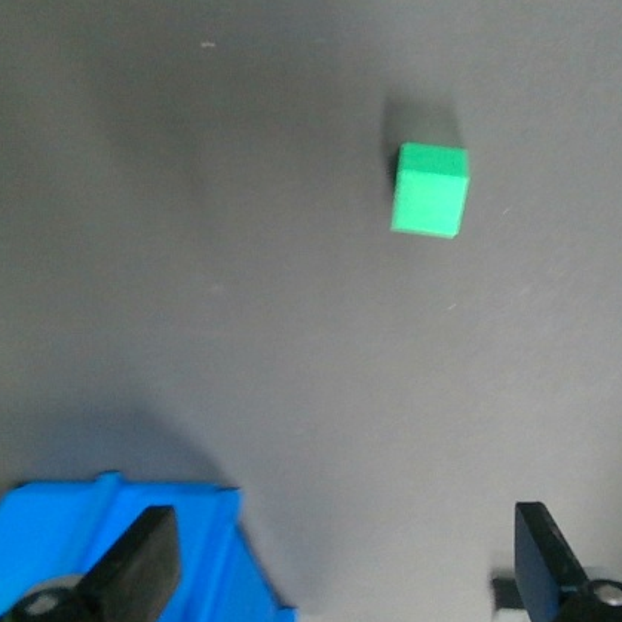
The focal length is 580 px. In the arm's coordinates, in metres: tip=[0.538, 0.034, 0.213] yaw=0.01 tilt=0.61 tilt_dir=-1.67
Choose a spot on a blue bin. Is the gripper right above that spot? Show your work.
Blue bin: at (202, 601)
Spot straight below the gripper: (392, 184)
Offset right in the image ≈ -0.151 m
Offset up in the image ≈ -0.320 m
Image right, in the arm's axes = (cos(yaw), sin(yaw)) = (cos(0.01), sin(0.01)) = (1.000, 0.010)
Image up, in the arm's axes = (-sin(yaw), cos(yaw)) = (-0.010, 1.000)
Move = offset right · image right + offset up · image up = -0.151 · (1.000, 0.010) + (-0.320) · (-0.010, 1.000) = (-0.148, -0.322) m
Target = tip + move = (0.538, 0.034) + (-0.148, -0.322) = (0.390, -0.288) m
Distance to move = √((-0.148)² + (-0.322)²) = 0.354 m
Lined up (within 0.02 m)? 0.354 ≥ 0.02, so no
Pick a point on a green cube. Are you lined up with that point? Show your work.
Green cube: at (431, 189)
Spot straight below the gripper: (392, 184)
Offset right in the image ≈ 0.022 m
Offset up in the image ≈ 0.014 m
Image right, in the arm's axes = (cos(yaw), sin(yaw)) = (cos(0.01), sin(0.01)) = (1.000, 0.010)
Image up, in the arm's axes = (-sin(yaw), cos(yaw)) = (-0.010, 1.000)
Move = offset right · image right + offset up · image up = 0.022 · (1.000, 0.010) + 0.014 · (-0.010, 1.000) = (0.022, 0.014) m
Target = tip + move = (0.538, 0.034) + (0.022, 0.014) = (0.560, 0.048) m
Distance to move = √(0.022² + 0.014²) = 0.026 m
Lined up (within 0.02 m)? 0.026 ≥ 0.02, so no
